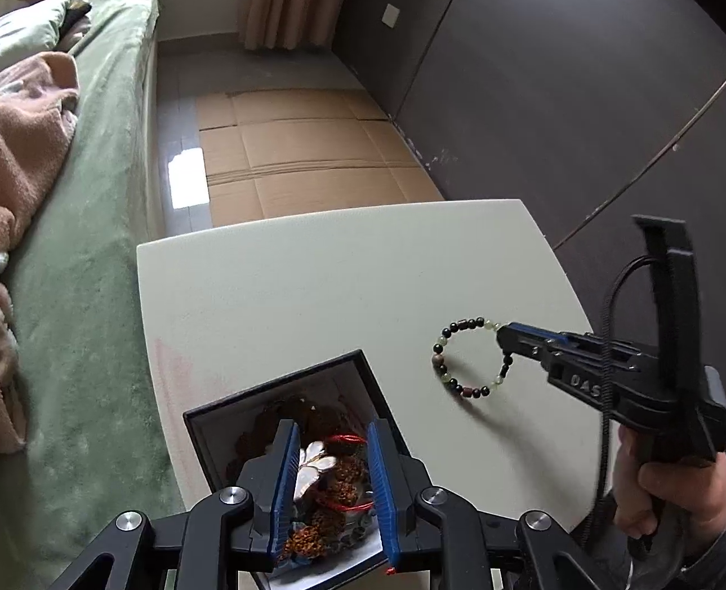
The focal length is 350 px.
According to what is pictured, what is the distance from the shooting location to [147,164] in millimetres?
503

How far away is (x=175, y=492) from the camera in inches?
6.85

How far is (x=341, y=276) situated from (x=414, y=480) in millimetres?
210

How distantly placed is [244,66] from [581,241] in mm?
1377

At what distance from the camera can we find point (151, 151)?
543 millimetres

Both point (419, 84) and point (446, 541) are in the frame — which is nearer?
point (446, 541)

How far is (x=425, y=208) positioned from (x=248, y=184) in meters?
0.670

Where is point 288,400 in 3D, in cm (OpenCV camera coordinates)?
(-4.5, 6.3, 20.0)

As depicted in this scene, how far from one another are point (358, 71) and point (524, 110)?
2.899 ft

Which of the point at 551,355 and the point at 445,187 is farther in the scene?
the point at 445,187

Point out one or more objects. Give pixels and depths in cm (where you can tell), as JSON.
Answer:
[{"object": "beaded bracelet", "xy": [470, 357]}, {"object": "green bed", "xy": [103, 230], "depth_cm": 23.7}, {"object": "open black jewelry box", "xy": [298, 475]}]

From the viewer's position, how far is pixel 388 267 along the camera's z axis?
30.1 centimetres

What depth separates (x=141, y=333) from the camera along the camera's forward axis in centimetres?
21.5

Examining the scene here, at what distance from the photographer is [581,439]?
282mm

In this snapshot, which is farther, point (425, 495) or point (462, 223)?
point (462, 223)

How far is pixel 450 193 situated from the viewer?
103.0 centimetres

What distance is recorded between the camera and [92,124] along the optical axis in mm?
291

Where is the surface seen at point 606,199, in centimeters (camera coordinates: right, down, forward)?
(51.7, -21.8, 58.6)
